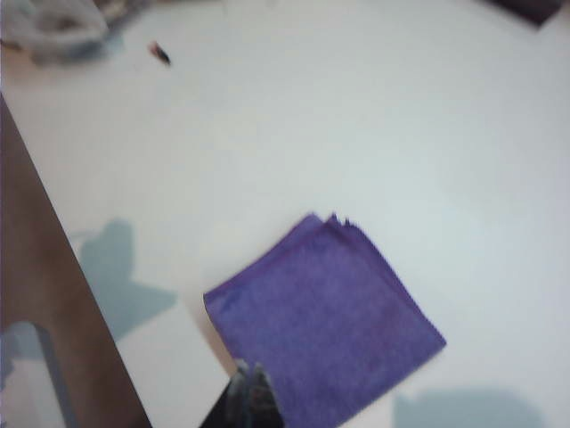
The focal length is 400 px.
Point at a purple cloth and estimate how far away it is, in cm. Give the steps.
Pixel: (321, 312)
Edge pixels: (267, 253), (377, 397)
Size in the image = sqrt((377 - 267)**2 + (397 - 253)**2) = 181 px
Real size ~ 15.7 cm
Distance from the camera = focal length * real size / size in the image = 400 * 15.7 / 181 = 34.7 cm
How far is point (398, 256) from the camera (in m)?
0.38
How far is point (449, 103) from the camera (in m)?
0.44
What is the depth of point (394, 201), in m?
0.40
